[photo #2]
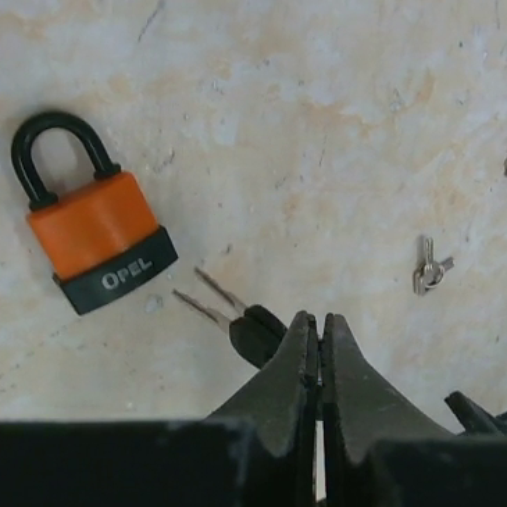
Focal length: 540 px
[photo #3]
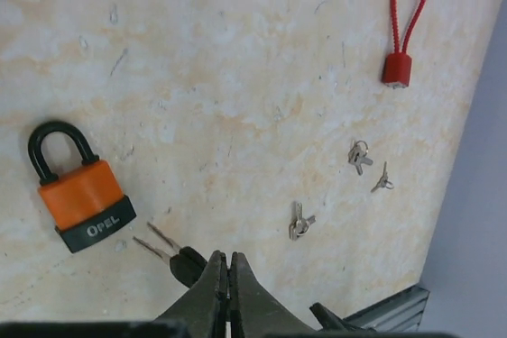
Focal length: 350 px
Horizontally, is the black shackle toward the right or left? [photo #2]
Left
